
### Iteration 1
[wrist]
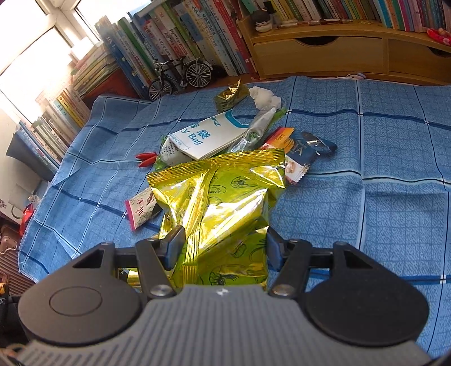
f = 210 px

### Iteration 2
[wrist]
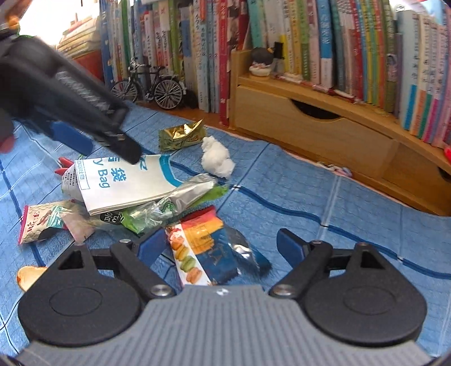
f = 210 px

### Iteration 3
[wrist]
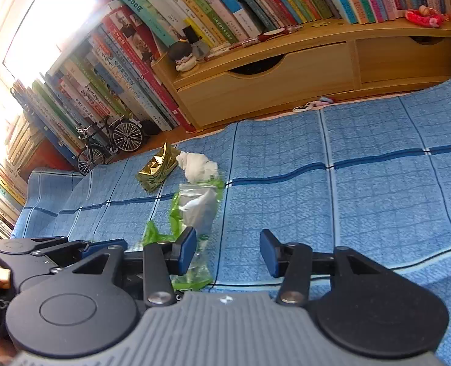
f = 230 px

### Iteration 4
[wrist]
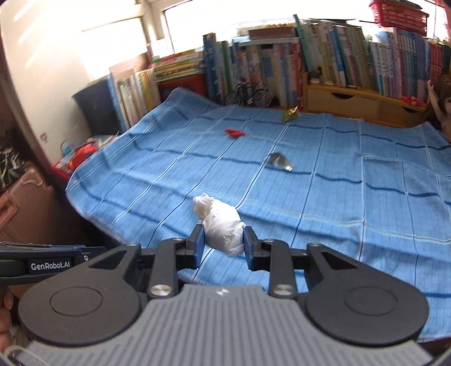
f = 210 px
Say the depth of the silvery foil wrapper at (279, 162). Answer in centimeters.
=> 43.9
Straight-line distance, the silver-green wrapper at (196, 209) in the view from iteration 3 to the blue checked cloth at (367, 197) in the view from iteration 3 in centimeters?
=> 14.5
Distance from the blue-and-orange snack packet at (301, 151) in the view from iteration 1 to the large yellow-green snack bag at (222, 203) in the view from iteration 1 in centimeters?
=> 12.1
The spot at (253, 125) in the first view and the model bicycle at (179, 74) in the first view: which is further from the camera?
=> model bicycle at (179, 74) in the first view
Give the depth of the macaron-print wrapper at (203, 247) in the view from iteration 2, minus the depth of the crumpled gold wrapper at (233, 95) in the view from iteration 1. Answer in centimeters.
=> -18.5
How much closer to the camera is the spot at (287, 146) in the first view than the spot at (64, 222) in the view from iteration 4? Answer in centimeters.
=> 43.2
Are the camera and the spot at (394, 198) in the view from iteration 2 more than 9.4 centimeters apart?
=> Yes
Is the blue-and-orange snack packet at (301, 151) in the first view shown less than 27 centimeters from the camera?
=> Yes
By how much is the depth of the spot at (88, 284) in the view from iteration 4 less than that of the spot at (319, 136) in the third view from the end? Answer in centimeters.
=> 21.2
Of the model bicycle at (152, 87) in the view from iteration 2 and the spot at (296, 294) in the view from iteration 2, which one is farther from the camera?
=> model bicycle at (152, 87) in the view from iteration 2
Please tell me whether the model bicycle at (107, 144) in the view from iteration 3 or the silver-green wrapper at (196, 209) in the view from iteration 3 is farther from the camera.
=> model bicycle
